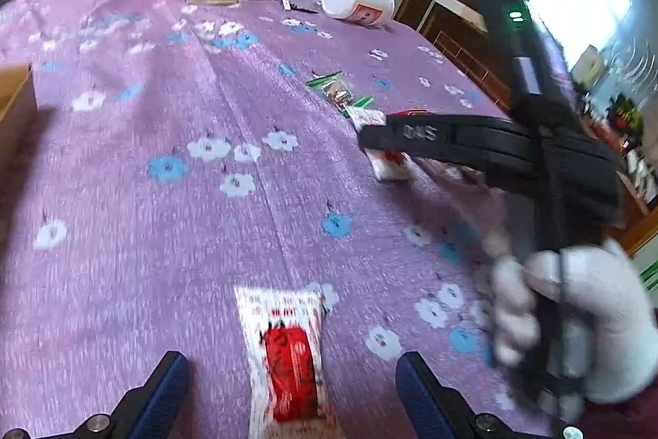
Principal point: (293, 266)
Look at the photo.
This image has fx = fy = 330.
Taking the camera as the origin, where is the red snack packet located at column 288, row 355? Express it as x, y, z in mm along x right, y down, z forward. (-2, 37, 135)
